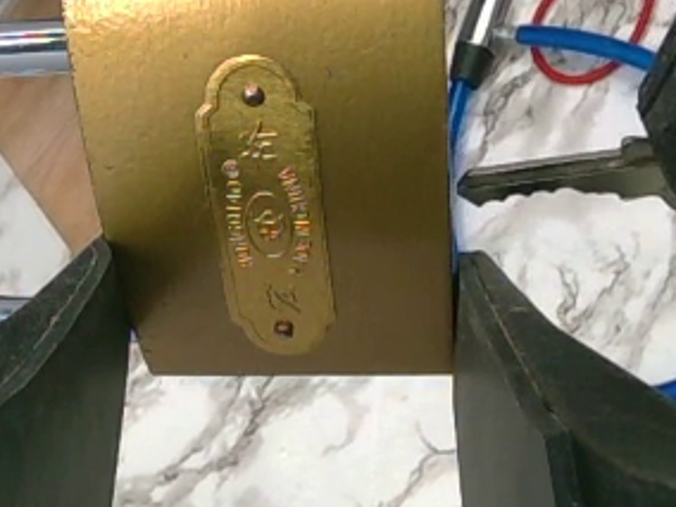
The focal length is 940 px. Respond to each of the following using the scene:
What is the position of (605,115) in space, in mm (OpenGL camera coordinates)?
(148, 76, -510)

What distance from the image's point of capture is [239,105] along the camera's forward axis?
0.399 feet

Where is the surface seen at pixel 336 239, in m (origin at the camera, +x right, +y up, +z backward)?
(0.000, 0.002, -0.132)

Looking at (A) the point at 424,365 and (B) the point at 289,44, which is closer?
(B) the point at 289,44

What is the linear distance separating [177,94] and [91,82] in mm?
12

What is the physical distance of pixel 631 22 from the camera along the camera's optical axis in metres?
0.514

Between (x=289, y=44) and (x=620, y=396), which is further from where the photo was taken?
(x=289, y=44)

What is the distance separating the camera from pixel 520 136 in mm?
529

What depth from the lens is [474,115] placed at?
0.544m

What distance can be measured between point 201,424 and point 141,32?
479mm

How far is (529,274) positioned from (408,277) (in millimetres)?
386

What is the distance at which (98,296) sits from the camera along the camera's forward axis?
12.2cm

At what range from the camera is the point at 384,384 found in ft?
1.743

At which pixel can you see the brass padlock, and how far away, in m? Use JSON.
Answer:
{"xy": [265, 167], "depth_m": 0.126}

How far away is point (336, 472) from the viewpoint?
1.747 feet

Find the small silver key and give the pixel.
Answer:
(560,177)

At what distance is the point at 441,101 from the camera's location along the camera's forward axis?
0.394ft

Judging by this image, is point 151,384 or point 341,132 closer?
point 341,132

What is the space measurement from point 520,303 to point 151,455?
50.4 cm
